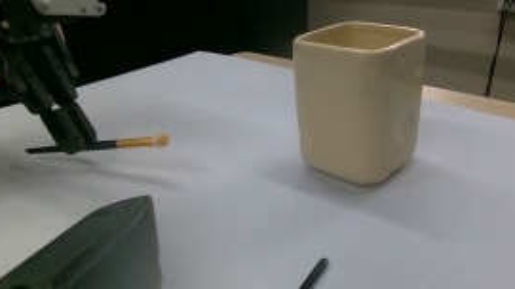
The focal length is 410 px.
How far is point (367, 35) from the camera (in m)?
0.35
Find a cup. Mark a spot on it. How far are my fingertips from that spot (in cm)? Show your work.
Where the fingertips would meet: at (352, 205), depth ≈ 11.2 cm
Cup: at (358, 59), depth ≈ 27.5 cm
Forward = object depth - fingertip depth = 27.5 - 11.2 = 16.3 cm
Right of the fingertips ≈ 1.6 cm
Down from the fingertips ≈ -8.7 cm
Distance = sqrt(forward^2 + right^2 + down^2) = sqrt(16.3^2 + 1.6^2 + (-8.7)^2) = 18.5 cm
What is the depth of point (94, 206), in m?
0.33
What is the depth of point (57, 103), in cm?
35.8
